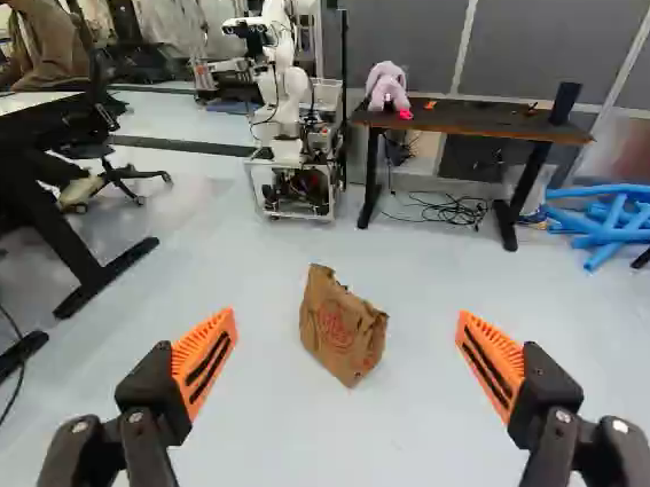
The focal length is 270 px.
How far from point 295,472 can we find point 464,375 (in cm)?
65.6

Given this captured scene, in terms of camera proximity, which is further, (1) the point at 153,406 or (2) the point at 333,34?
(2) the point at 333,34

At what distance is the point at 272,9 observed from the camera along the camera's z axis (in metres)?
1.07

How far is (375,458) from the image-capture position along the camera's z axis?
0.77 metres

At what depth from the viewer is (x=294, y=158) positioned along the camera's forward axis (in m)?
1.42

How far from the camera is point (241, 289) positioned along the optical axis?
4.387 feet

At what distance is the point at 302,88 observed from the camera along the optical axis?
1250mm

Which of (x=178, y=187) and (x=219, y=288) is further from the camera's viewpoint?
(x=178, y=187)

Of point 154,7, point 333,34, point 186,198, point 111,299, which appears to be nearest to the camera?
point 111,299

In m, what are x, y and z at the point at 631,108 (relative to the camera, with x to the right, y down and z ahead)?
(1.662, -0.741, 1.353)

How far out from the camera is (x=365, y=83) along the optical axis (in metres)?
1.72

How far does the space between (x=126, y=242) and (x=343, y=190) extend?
136.3cm

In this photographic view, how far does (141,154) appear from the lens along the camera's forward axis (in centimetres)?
278.4

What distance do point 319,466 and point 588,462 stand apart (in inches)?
35.38

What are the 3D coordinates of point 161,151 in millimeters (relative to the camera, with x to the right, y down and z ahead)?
(-1573, -882, 2819)

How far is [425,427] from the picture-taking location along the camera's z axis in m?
0.82

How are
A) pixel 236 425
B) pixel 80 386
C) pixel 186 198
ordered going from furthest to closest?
pixel 186 198 → pixel 80 386 → pixel 236 425

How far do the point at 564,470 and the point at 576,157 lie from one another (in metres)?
2.17

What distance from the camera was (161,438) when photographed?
0.10m

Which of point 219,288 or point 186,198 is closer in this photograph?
point 219,288

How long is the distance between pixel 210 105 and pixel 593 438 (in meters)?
4.78

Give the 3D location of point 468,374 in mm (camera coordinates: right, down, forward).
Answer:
(532, 484, 948)

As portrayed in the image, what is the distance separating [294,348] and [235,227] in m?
0.94
